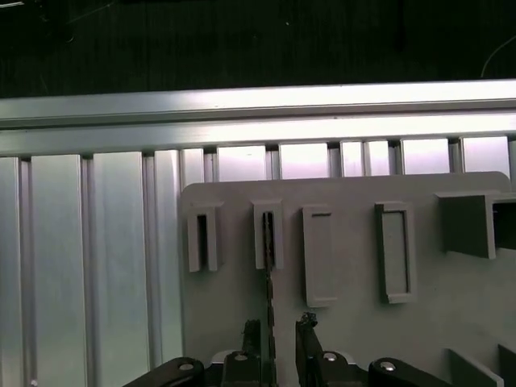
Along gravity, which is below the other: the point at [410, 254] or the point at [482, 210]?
The point at [410, 254] is lower.
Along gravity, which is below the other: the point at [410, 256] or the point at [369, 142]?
The point at [369, 142] is lower.
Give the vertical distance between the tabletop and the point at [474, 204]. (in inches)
It's 1.5 inches up.
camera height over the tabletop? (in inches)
The camera is at 8.0 inches.
